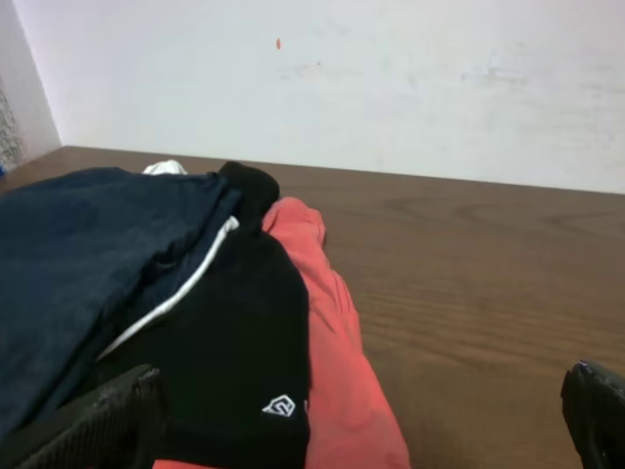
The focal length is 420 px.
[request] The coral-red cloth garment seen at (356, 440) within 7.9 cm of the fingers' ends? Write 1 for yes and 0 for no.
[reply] 0
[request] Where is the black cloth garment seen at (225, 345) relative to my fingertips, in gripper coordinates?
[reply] 9.9 cm left; 12.8 cm down; 16.1 cm forward
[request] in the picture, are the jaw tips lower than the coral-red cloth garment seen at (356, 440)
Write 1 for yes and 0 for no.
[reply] 0
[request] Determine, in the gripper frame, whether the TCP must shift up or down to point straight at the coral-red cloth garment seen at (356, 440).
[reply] down
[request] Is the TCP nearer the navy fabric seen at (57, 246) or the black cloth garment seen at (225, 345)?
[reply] the black cloth garment
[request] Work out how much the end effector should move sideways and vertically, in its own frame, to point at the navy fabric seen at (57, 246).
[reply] 26.1 cm left; 9.2 cm down
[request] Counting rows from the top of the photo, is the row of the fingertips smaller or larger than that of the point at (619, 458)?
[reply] smaller
